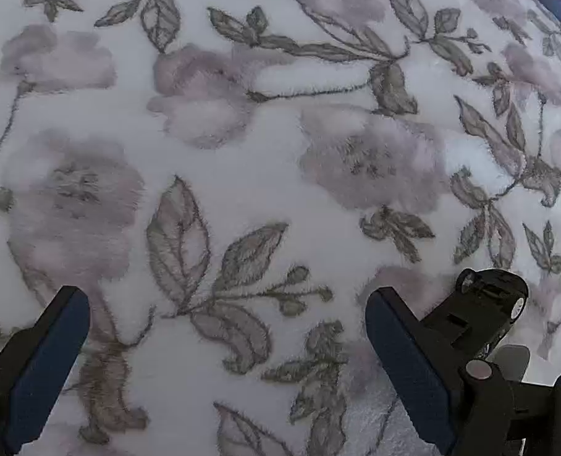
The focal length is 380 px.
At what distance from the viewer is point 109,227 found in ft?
0.453

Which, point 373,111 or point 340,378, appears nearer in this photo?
point 340,378

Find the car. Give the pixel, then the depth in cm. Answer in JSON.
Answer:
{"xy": [490, 301], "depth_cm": 14.4}

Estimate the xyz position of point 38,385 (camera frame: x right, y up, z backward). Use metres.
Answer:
(-0.054, -0.039, -0.069)

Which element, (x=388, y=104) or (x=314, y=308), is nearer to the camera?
(x=314, y=308)

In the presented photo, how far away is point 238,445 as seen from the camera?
0.439 ft

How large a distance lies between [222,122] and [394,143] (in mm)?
79

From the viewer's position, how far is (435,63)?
0.610 ft

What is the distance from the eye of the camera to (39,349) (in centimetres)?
7.4

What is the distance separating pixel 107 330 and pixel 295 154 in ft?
0.343

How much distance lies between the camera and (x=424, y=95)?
0.179 metres

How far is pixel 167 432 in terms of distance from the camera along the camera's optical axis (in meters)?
0.129

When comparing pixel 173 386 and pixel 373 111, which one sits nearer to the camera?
pixel 173 386

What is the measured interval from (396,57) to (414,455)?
19.7 centimetres

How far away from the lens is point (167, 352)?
135 millimetres

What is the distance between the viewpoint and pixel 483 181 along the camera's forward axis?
0.177 metres

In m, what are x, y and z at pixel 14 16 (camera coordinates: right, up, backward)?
(-0.141, 0.113, -0.143)
